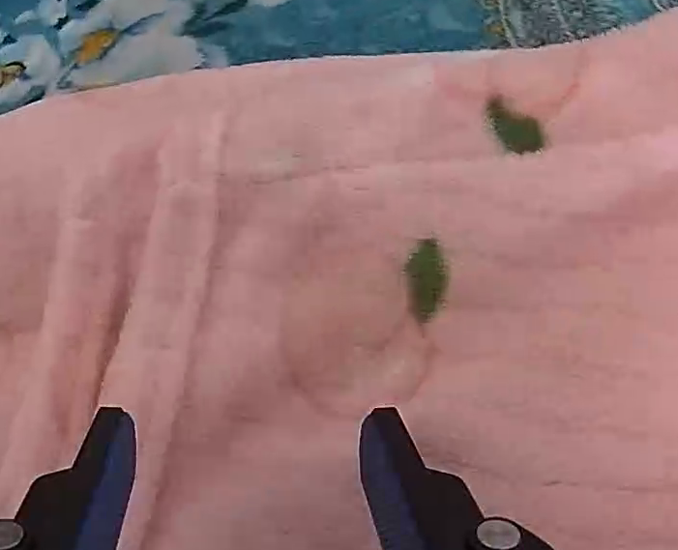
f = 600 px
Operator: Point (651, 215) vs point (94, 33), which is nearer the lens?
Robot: point (651, 215)
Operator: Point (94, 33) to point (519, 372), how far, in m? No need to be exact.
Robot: 0.26
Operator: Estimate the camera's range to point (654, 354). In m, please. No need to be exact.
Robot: 0.12
